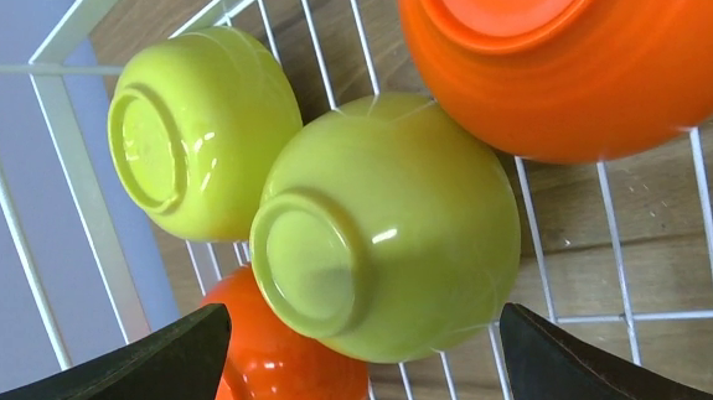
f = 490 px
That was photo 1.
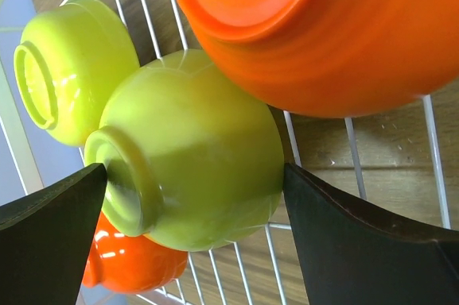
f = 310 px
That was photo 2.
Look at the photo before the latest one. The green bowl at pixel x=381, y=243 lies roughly 2.3 cm from the fingertips.
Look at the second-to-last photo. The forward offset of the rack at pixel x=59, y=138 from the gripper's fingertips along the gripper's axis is 12.4 cm.
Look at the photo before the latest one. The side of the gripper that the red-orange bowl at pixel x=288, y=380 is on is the left.
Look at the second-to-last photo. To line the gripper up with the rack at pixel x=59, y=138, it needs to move 16.1 cm left.
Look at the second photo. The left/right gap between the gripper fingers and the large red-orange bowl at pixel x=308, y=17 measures 2.9 cm right.
